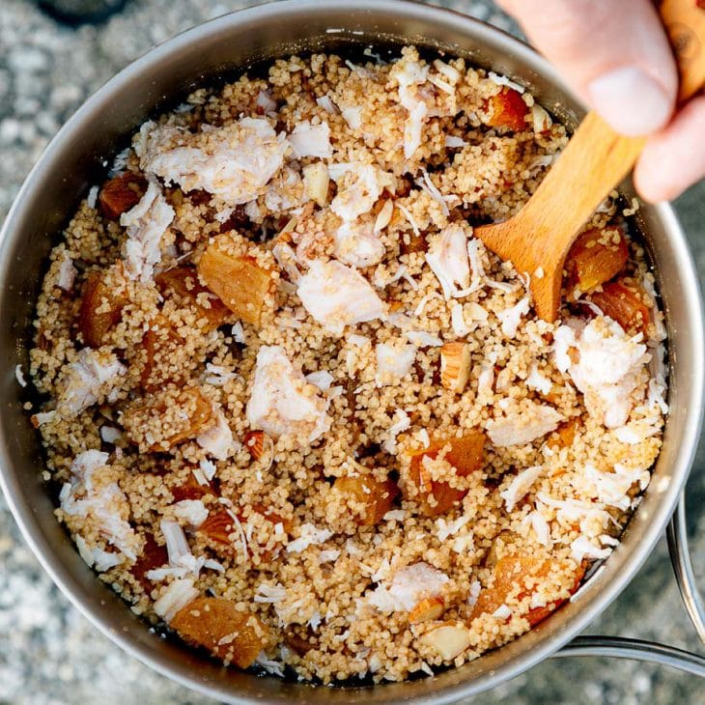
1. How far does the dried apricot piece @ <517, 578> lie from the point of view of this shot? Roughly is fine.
11 inches.
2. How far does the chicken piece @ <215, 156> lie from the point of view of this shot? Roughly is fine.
11 inches.
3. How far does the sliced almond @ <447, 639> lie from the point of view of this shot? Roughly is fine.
11 inches.
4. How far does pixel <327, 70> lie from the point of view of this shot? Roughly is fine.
11 inches.
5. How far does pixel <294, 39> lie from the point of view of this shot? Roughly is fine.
11 inches.
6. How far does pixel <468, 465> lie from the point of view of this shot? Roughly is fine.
11 inches.
